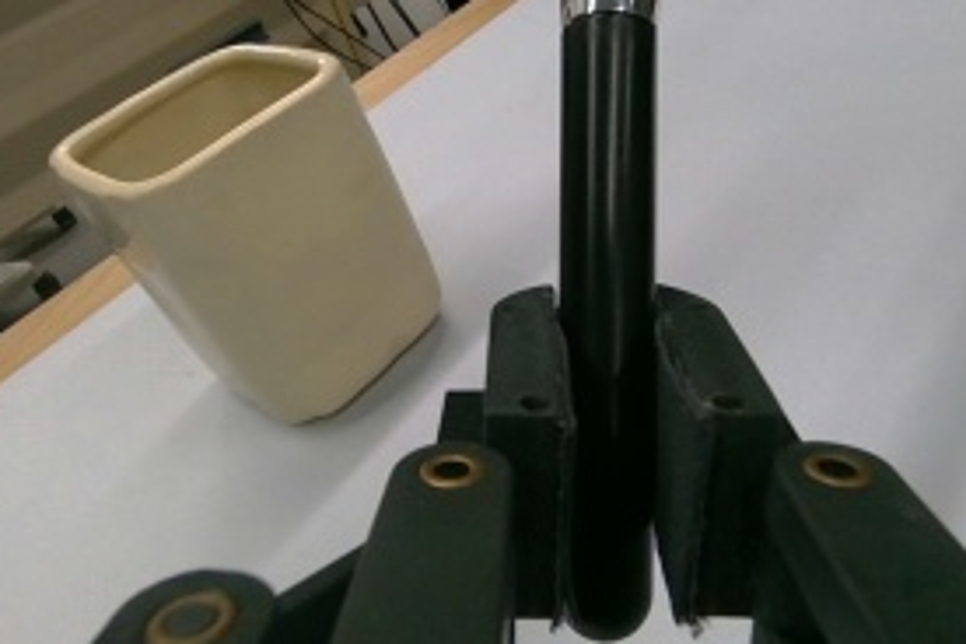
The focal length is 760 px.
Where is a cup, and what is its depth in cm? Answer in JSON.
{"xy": [225, 176], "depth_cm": 21.2}
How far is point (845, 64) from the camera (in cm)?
35.9
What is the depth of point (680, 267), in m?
0.29
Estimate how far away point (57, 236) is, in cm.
193.2
